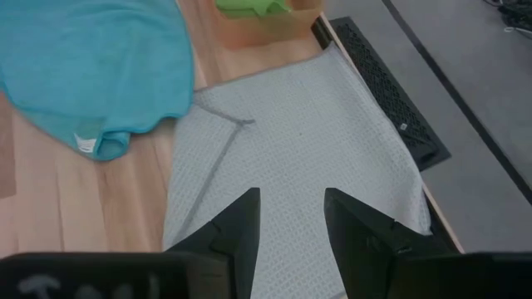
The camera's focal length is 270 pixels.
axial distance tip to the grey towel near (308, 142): 30 centimetres
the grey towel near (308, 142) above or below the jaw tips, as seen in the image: Above
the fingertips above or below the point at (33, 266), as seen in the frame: Above
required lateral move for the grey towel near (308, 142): Right
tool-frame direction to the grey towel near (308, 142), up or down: Down
